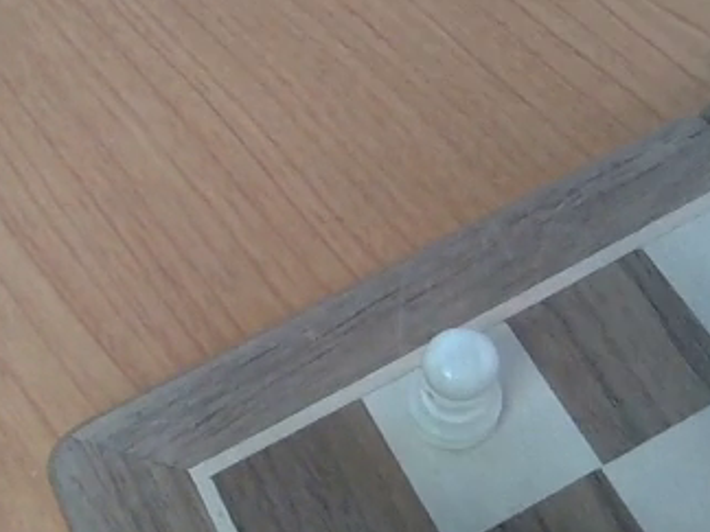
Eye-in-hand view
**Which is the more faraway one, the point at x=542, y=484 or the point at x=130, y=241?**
point at x=130, y=241

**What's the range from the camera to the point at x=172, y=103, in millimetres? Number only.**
216

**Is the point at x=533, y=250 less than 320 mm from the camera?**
yes

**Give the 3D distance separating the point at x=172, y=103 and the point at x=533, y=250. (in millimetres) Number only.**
102

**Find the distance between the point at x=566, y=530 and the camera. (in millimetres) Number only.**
141

